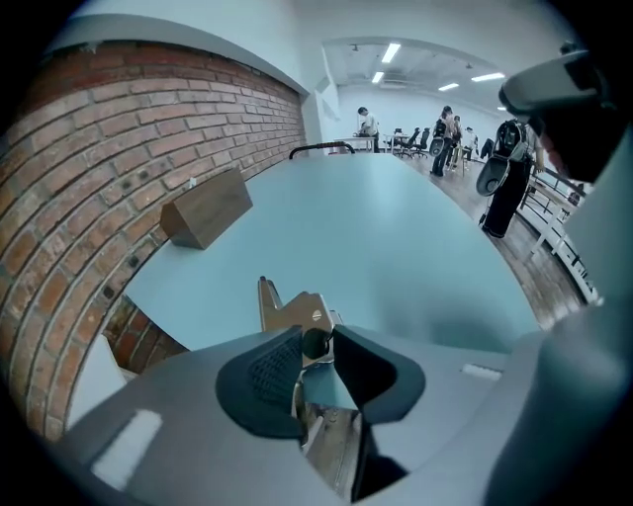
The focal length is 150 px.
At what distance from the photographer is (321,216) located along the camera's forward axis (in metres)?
0.291

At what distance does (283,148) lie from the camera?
3.484ft

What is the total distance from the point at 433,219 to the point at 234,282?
1.189ft

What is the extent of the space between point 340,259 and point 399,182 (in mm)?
377

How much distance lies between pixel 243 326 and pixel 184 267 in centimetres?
20.5

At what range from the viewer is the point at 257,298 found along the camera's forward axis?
171 mm

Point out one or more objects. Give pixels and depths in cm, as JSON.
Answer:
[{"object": "light-blue worktop", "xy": [396, 238], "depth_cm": 21.7}]

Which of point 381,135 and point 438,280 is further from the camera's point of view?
point 381,135

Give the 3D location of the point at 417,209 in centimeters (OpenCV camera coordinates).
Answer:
(21.8, -9.4, 27.6)

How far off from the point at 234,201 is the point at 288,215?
14.6 cm

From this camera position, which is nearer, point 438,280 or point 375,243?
point 438,280

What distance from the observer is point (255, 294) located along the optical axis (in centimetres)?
17.6

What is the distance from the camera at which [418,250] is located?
0.192 meters

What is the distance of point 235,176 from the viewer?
12.44 inches

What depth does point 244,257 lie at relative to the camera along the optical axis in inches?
9.11

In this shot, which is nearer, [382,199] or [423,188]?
[382,199]

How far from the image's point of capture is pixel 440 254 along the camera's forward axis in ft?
0.590

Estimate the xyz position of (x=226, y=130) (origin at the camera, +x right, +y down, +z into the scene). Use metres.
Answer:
(-0.412, -0.559, 0.504)
